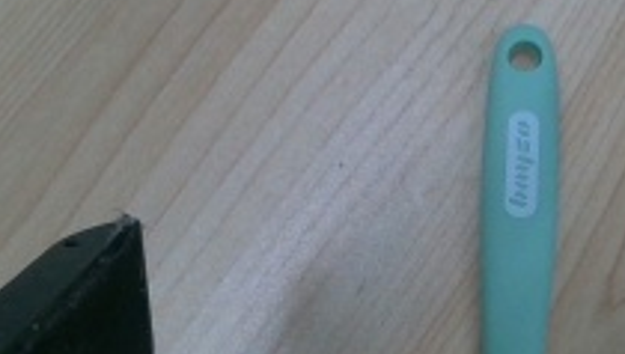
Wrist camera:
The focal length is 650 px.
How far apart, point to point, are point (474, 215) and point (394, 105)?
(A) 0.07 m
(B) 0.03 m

B

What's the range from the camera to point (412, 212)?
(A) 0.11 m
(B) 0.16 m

B

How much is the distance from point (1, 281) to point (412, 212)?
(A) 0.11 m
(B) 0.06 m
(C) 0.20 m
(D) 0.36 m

A

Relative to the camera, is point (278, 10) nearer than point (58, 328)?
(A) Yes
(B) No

B

